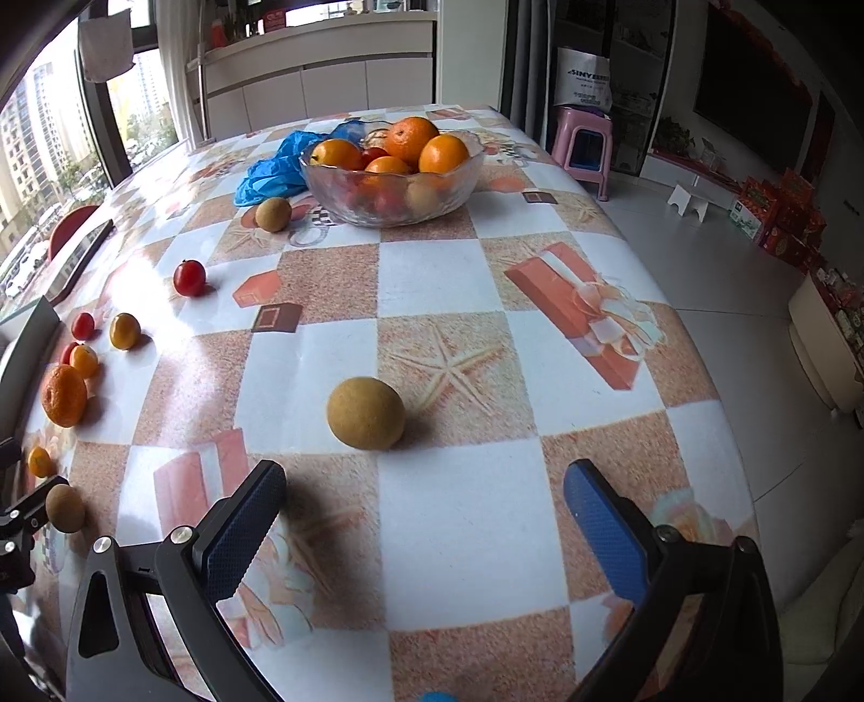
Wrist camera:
Q: Before I do anything, I need to know how wide the brown round fruit at (366, 413) is. Report lengths in inches.
A: 1.1 inches.
Q: I'd like the distance from the camera to the brown round fruit at (366, 413). Report lengths in inches.
A: 4.1 inches.
Q: What's the distance to the blue plastic bag at (276, 168) from the camera position in inches?
A: 8.9 inches.
